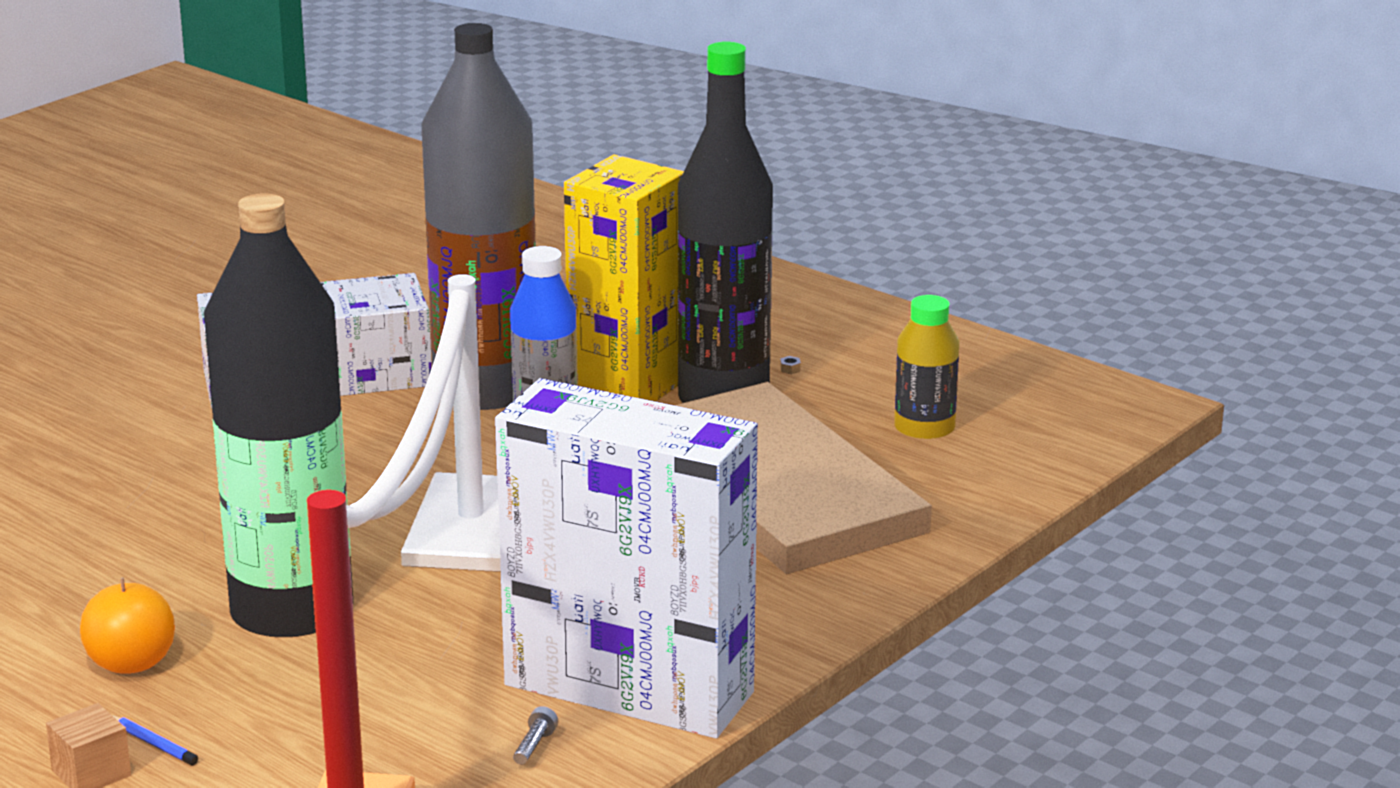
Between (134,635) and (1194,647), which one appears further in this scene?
(1194,647)

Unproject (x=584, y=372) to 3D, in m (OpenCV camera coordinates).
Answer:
(-0.095, -0.018, 2.213)

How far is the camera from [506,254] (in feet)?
7.051

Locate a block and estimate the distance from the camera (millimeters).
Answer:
(88,748), 1708 millimeters

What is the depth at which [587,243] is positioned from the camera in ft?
7.082

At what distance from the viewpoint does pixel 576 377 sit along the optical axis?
7.046 feet

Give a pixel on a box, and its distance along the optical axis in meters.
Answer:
[628, 554], 1.744 meters

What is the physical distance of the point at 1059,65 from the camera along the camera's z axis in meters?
4.965

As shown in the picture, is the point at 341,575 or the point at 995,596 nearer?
the point at 341,575

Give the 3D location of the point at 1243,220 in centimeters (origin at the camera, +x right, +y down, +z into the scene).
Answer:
(92.9, -29.7, 461.3)

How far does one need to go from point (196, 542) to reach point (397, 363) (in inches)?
11.22

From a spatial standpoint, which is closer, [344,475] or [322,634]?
[322,634]

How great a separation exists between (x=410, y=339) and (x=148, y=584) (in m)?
0.360

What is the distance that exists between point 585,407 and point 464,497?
0.278 meters

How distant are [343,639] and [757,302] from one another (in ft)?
2.173

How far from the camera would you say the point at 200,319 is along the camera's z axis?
2.224 m

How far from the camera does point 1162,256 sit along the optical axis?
4474 millimetres

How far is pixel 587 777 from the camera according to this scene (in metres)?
1.737

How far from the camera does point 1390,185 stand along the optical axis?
15.506ft
